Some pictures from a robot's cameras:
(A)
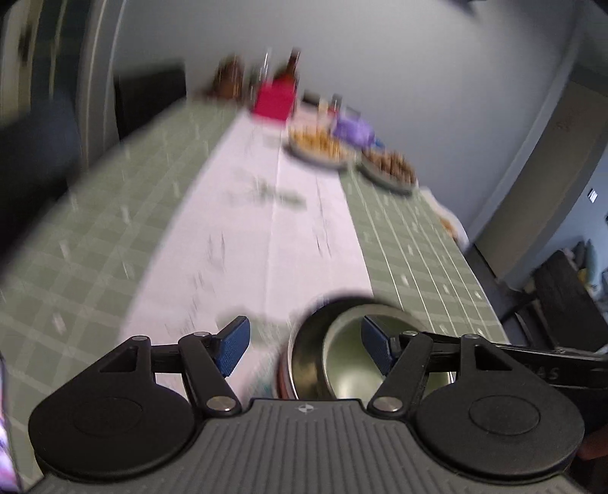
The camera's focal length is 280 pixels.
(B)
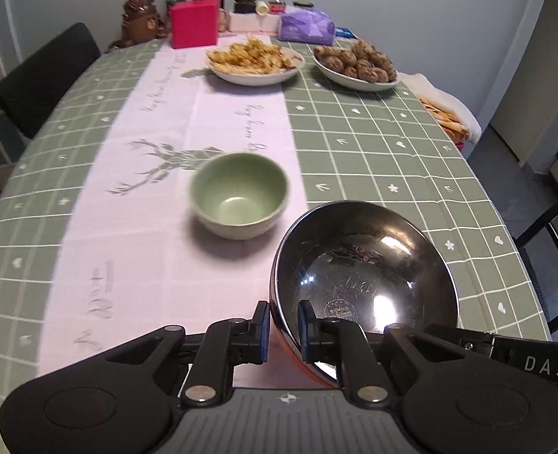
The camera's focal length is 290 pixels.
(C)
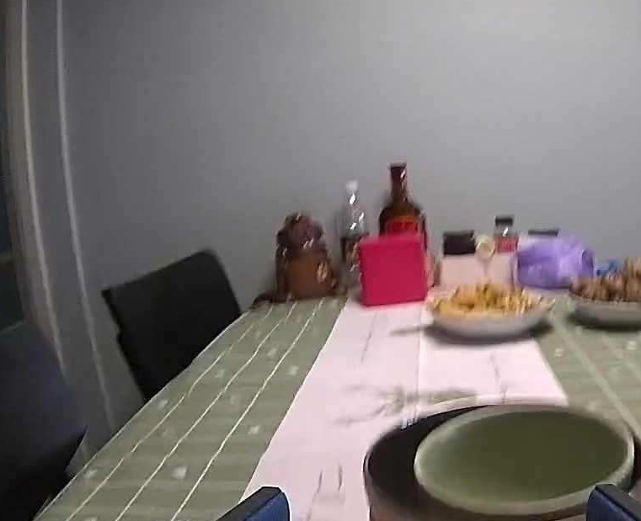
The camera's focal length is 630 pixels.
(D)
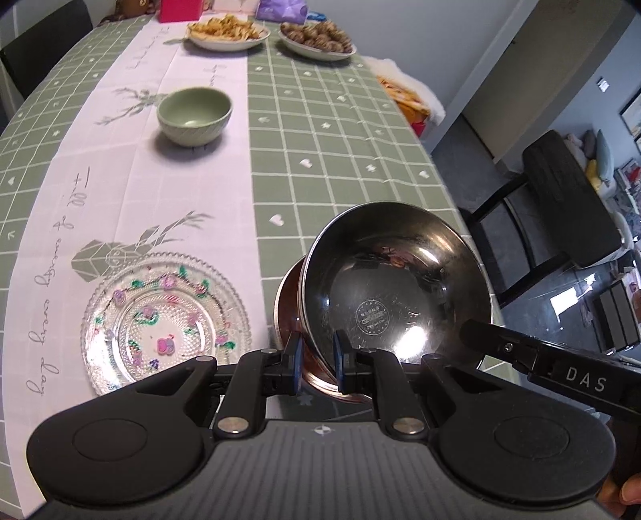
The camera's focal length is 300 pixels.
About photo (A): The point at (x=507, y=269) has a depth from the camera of 2152 millimeters.
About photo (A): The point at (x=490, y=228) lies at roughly 2407 millimeters from the camera.
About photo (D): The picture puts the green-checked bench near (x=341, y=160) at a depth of 407 millimeters.
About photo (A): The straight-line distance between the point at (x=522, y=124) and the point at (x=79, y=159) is 1822 millimeters.
